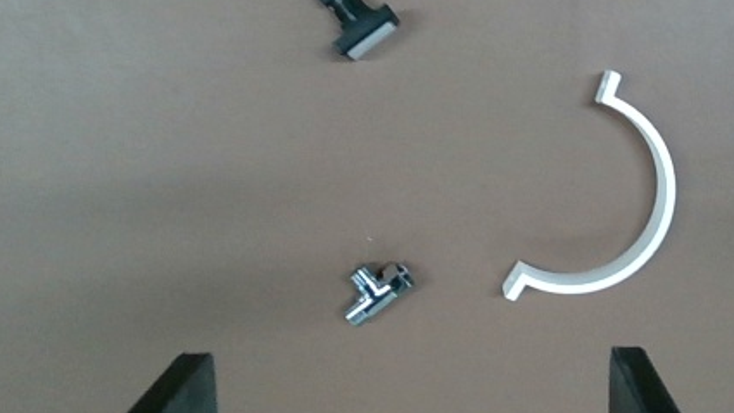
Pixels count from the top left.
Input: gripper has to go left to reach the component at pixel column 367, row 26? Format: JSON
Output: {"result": true}
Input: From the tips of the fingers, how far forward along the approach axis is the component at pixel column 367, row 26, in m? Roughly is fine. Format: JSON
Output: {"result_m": 0.34}
